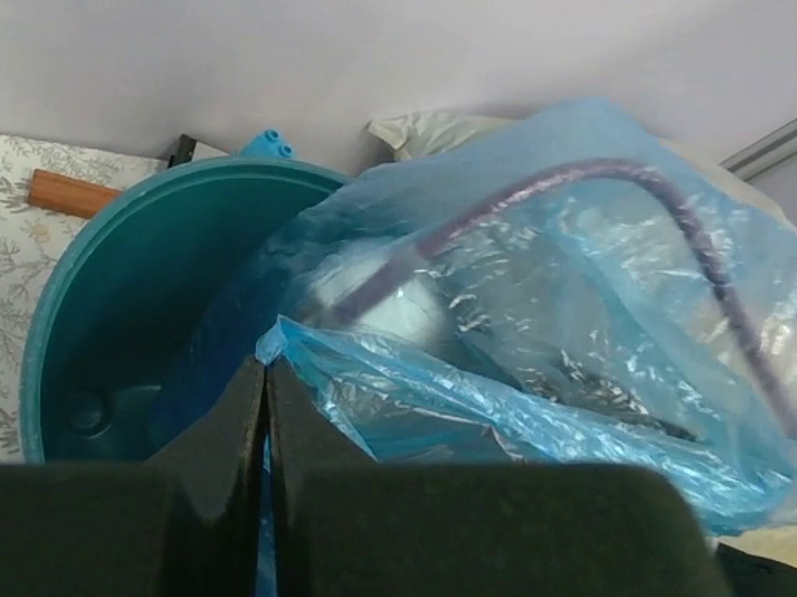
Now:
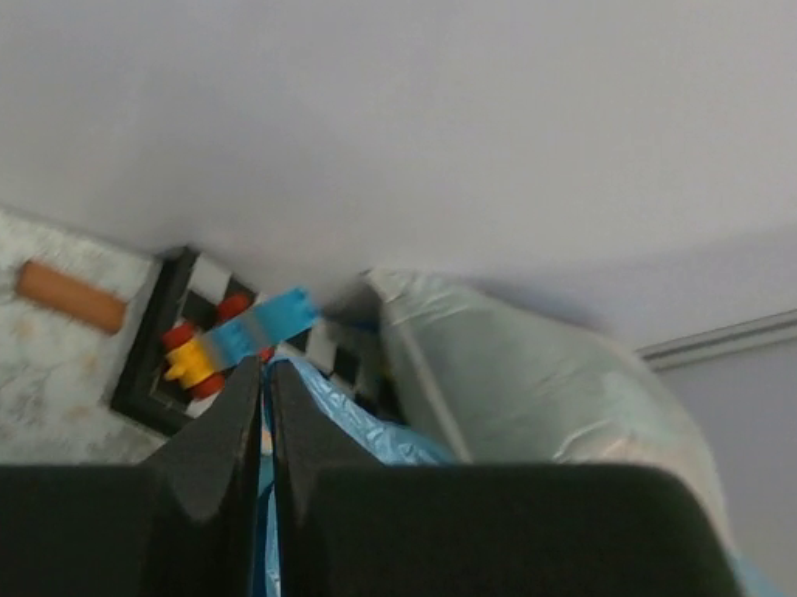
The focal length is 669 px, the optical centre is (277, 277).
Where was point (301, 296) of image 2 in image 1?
[274, 136]
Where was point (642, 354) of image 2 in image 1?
[729, 164]
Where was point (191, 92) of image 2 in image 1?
out of view
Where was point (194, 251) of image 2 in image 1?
[191, 140]
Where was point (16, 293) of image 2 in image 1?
[29, 203]
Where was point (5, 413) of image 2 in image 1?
[34, 301]
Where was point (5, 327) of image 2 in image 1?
[23, 231]
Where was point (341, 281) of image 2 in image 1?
[349, 143]
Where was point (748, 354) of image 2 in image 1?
out of view
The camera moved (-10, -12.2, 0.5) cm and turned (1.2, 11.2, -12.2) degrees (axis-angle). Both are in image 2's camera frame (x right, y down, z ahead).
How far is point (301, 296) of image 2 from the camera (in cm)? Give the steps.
Match in image 1: (274, 136)
Lens distortion: small
Without the rotation = (274, 136) rotated by (-1.2, -11.2, 12.2) degrees = (172, 137)
Parallax in y = 137 - 296 = -159 px
Pixels from centre = 137 - 277 = -140 px
Depth = (focal length · move down - pixels from centre · move ahead) / parallax = (669 · (-12.2) - (-140) · 0.5) / (-159) = (-8161.8 - (-70)) / (-159) = -8091.8 / (-159) = 50.9 cm
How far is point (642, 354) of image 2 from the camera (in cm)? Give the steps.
Match in image 1: (729, 164)
Lens distortion: small
Without the rotation = (729, 164) rotated by (-1.2, -11.2, 12.2) degrees = (569, 264)
Parallax in y = 264 - 354 = -90 px
Pixels from centre = 264 - 277 = -13 px
Depth = (focal length · move down - pixels from centre · move ahead) / parallax = (669 · (-12.2) - (-13) · 0.5) / (-90) = (-8161.8 - (-6.5)) / (-90) = -8155.3 / (-90) = 90.6 cm
